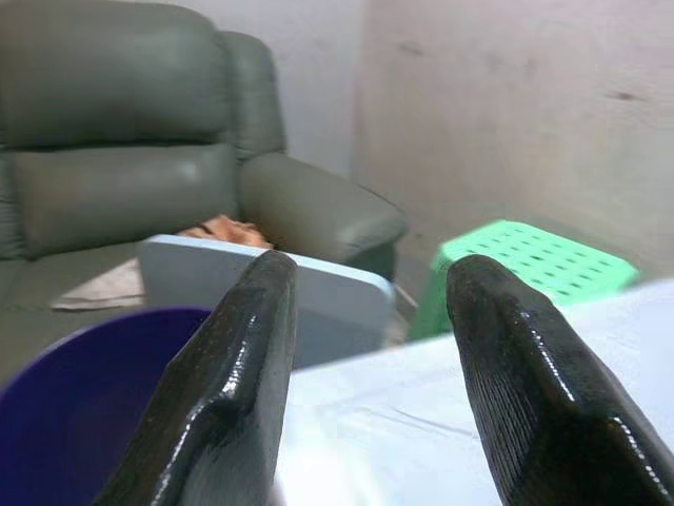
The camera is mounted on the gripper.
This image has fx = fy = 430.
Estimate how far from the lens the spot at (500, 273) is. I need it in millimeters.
85
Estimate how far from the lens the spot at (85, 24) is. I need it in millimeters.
962
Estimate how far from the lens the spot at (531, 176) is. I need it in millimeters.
907
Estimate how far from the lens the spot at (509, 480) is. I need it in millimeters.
69
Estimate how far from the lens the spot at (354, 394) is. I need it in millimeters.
210
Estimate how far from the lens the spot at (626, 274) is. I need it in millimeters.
682
